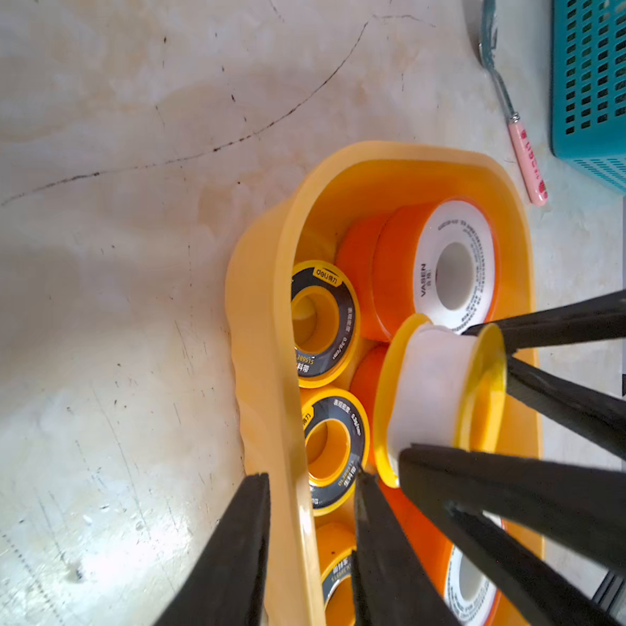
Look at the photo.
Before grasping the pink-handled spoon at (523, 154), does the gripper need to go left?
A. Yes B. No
B. No

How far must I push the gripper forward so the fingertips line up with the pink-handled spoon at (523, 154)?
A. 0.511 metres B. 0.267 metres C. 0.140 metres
B. 0.267 metres

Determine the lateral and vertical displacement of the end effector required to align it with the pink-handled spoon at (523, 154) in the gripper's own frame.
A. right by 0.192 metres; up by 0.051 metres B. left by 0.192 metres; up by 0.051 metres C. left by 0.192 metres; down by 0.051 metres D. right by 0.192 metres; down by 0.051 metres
A. right by 0.192 metres; up by 0.051 metres

